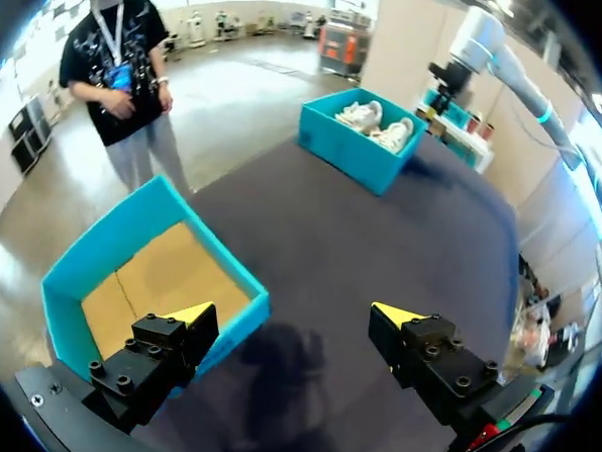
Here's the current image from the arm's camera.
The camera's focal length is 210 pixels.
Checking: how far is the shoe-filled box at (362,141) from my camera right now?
18.8 inches.
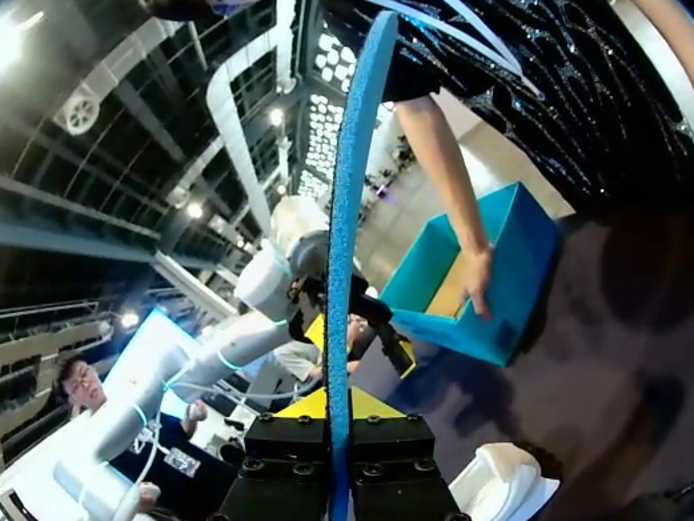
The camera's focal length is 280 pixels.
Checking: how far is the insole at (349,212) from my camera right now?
2.8 inches.
